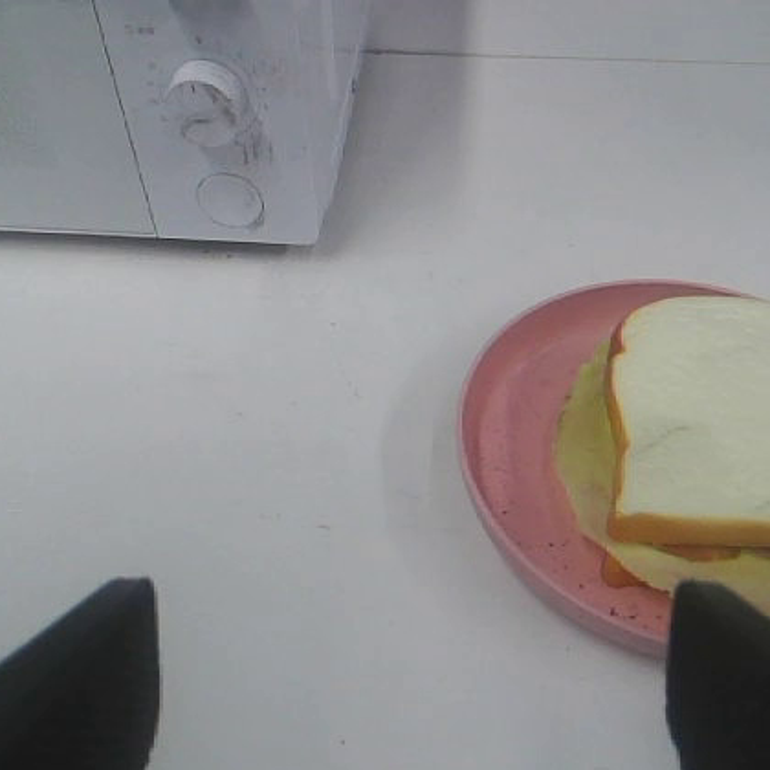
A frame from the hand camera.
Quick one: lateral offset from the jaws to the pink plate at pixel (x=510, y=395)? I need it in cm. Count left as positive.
-5.4
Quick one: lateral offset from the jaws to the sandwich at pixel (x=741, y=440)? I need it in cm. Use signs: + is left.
-14.1
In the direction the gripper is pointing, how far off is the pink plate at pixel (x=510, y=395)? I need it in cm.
32.7
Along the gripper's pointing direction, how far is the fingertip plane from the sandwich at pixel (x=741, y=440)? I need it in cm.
25.0
